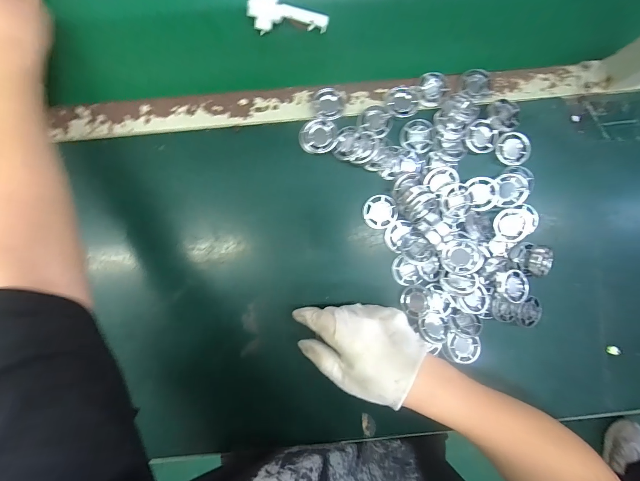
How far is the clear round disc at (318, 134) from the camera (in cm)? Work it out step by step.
Opposite edges: (298, 136), (337, 136)
Real size ~ 4.6 cm
Size in pixels = 337 - 298 = 39 px
Focal length ~ 290 px
Distance from the camera = focal length * real size / size in pixels = 290 * 4.6 / 39 = 34.2 cm
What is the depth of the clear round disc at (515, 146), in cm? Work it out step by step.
Opposite edges: (494, 149), (531, 149)
Real size ~ 4.3 cm
Size in pixels = 531 - 494 = 37 px
Distance from the camera = focal length * real size / size in pixels = 290 * 4.3 / 37 = 33.7 cm
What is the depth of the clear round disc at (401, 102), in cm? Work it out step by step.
Opposite edges: (384, 101), (419, 101)
Real size ~ 4.1 cm
Size in pixels = 419 - 384 = 35 px
Distance from the camera = focal length * real size / size in pixels = 290 * 4.1 / 35 = 34.0 cm
